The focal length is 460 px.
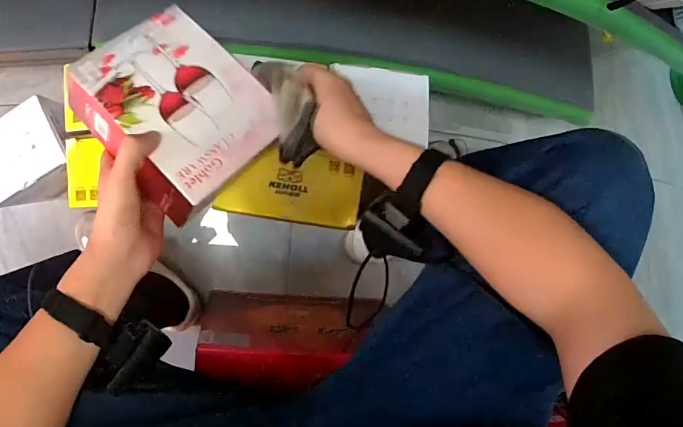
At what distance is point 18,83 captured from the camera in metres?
0.74

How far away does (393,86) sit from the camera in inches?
24.90

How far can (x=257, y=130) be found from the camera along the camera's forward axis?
1.480 feet

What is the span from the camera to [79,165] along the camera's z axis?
20.80 inches

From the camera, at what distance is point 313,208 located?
0.60 m

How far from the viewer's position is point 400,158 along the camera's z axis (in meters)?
0.46

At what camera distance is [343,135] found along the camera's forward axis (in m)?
0.46

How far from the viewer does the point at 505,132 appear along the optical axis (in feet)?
3.06

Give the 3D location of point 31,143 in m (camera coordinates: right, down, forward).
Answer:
(-0.421, -0.105, 0.523)

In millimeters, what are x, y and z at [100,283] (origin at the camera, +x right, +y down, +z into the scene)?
(-201, 59, 343)

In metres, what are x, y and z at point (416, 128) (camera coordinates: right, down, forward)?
(0.111, -0.120, 0.646)

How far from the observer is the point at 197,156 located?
40.5 centimetres
